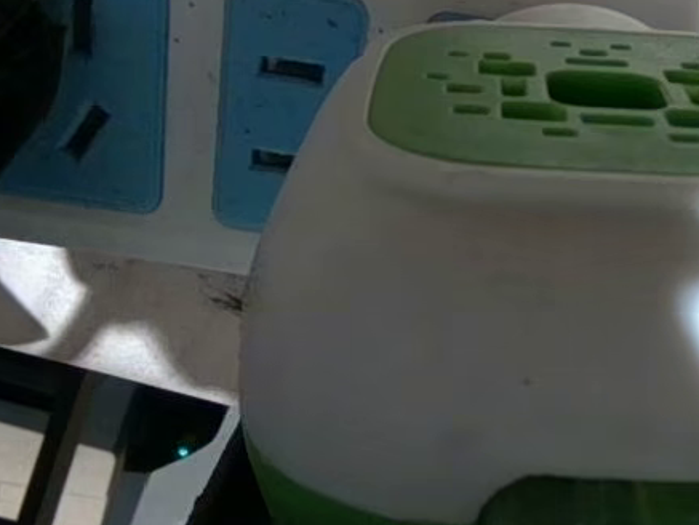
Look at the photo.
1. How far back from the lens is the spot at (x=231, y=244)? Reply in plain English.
In camera coordinates, the spot at (x=231, y=244) has a depth of 178 millimetres.
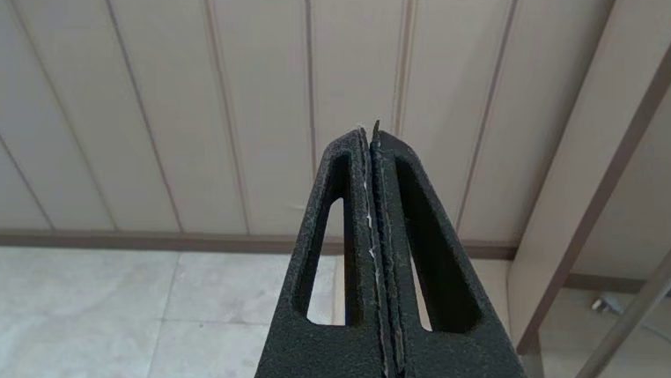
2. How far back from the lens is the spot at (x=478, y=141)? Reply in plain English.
In camera coordinates, the spot at (x=478, y=141) has a depth of 829 millimetres.
